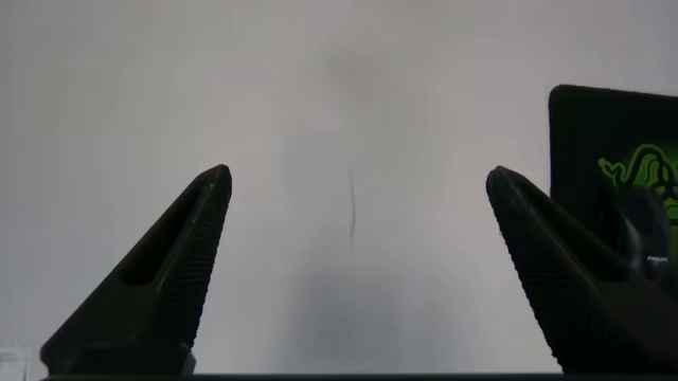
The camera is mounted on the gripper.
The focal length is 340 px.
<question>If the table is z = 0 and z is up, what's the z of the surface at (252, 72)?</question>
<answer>Approx. 0.000 m</answer>
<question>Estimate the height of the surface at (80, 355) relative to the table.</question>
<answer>Approx. 0.252 m</answer>
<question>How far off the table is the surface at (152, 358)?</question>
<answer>Approx. 0.253 m</answer>
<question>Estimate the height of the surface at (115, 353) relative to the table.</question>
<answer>Approx. 0.253 m</answer>
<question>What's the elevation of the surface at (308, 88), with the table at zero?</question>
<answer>Approx. 0.000 m</answer>
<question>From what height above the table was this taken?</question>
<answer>Approx. 0.321 m</answer>
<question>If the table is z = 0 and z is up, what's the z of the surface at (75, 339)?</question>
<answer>Approx. 0.250 m</answer>
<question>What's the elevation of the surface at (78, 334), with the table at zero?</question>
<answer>Approx. 0.249 m</answer>
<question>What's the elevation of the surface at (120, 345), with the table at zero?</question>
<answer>Approx. 0.252 m</answer>
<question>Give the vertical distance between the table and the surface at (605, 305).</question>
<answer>Approx. 0.257 m</answer>
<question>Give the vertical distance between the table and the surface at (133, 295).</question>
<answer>Approx. 0.243 m</answer>
